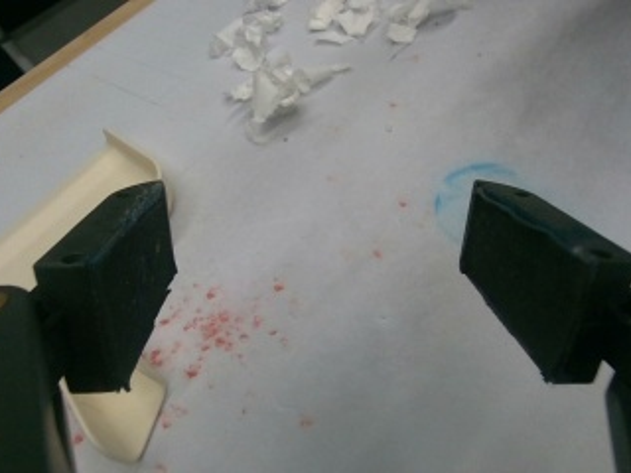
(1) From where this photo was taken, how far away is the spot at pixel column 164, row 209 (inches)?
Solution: 4.3 in
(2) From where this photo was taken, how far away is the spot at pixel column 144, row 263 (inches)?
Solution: 3.7 in
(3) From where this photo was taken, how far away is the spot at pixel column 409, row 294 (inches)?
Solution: 6.8 in
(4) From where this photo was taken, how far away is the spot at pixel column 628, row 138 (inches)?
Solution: 7.6 in
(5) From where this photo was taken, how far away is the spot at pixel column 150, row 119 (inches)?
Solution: 11.6 in
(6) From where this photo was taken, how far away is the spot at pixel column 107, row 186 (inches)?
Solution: 10.2 in
